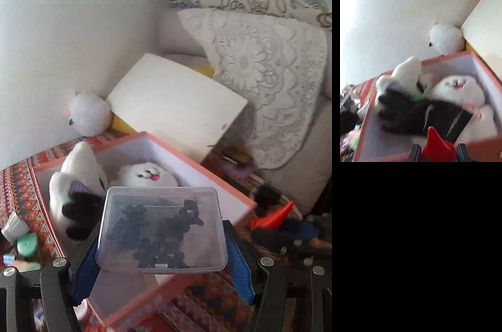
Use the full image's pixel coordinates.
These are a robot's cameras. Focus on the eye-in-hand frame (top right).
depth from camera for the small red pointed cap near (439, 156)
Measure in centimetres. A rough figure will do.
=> 10 centimetres
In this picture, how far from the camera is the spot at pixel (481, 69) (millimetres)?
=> 404 millimetres
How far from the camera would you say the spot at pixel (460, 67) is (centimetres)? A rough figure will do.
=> 50 centimetres
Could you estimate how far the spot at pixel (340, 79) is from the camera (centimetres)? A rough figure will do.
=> 95 centimetres
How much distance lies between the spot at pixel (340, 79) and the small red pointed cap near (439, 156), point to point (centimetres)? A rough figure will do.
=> 102 centimetres
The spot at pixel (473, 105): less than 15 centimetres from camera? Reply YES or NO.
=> NO
